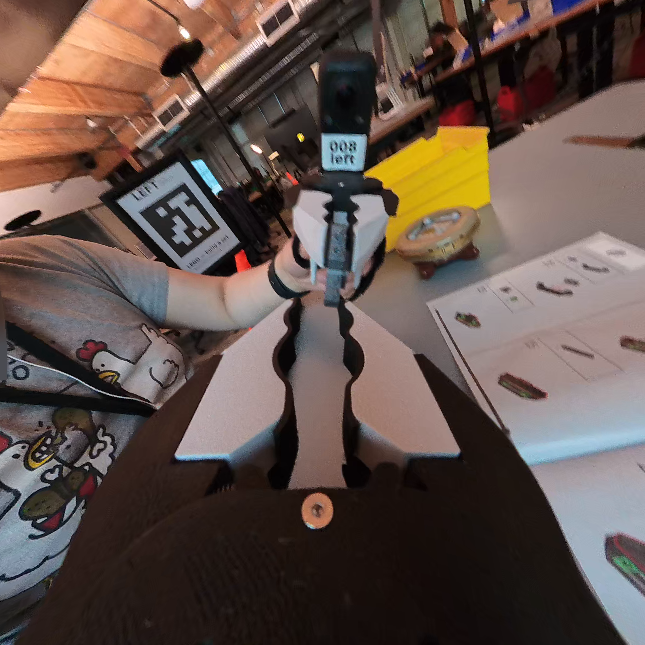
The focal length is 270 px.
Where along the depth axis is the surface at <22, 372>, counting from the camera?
27.8 centimetres

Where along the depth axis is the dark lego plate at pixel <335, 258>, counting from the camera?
14.4 centimetres

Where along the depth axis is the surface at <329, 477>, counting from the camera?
22.3 centimetres

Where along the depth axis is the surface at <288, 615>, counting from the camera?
3.9 centimetres

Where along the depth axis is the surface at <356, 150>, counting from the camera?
24.2 centimetres

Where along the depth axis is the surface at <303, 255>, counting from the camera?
24.5 centimetres

